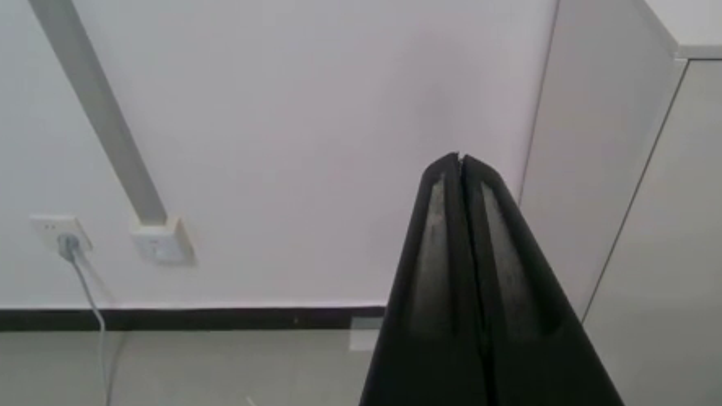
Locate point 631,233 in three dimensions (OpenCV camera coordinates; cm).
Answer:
(25.7, 3.0, 48.4)

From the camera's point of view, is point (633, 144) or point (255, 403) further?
point (255, 403)

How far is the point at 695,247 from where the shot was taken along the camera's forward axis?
49.9 cm

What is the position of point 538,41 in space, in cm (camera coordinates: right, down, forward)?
(23.7, -21.7, 69.0)

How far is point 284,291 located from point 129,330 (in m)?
0.380

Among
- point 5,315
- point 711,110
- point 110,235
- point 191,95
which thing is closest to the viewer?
point 711,110

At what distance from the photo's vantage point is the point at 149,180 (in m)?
0.908

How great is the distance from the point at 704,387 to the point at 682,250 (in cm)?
36.9

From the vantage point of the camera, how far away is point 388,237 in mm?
983

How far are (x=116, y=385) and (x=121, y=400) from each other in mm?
36

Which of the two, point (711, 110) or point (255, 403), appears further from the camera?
point (255, 403)

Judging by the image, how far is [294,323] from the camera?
118.3cm

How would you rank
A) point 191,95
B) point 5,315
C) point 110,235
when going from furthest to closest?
point 5,315
point 110,235
point 191,95

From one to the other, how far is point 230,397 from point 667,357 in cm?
82.5

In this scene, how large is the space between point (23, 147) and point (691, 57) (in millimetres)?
922

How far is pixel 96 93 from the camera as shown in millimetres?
784

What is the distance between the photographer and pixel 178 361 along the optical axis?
1172mm

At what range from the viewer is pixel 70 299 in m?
1.170

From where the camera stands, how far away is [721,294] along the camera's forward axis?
0.560 metres

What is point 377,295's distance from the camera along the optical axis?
1.086 metres

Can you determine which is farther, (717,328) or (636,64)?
(717,328)

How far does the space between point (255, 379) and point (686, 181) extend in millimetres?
941

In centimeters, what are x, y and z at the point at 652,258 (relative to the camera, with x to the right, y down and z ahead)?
(29.4, 5.6, 51.2)
